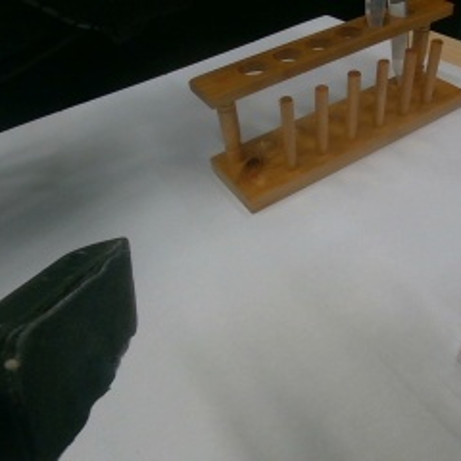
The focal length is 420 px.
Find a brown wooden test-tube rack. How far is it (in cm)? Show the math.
Location: (269, 166)
Edge pixels: (225, 144), (436, 66)
Span in pixels = √((436 - 225)² + (144 - 66)²) = 225 px
True span ≈ 19.2 cm
Depth = focal length · true span / span in pixels = 420 · 19.2 / 225 = 35.8 cm
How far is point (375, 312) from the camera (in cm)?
25.2
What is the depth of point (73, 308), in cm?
6.6
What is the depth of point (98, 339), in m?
0.074
